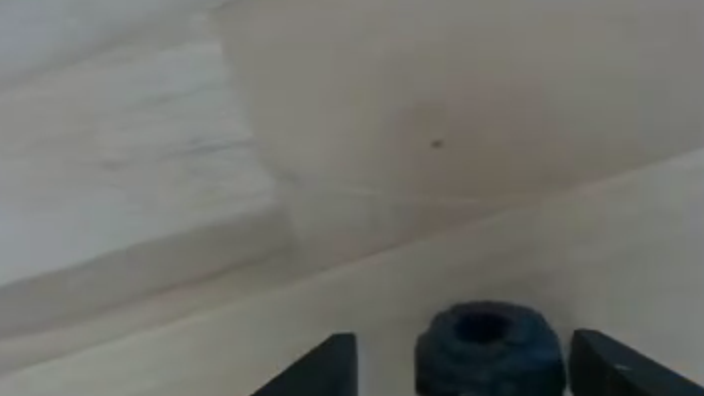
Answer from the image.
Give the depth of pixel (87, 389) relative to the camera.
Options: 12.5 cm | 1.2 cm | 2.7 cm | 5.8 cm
12.5 cm
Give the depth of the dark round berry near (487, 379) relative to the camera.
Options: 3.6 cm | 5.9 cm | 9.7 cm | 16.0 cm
9.7 cm
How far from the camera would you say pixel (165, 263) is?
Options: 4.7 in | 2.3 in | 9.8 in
4.7 in
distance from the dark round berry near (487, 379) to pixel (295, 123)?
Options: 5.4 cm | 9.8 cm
5.4 cm
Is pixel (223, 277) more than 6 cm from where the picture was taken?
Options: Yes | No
Yes
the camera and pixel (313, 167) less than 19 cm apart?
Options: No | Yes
Yes
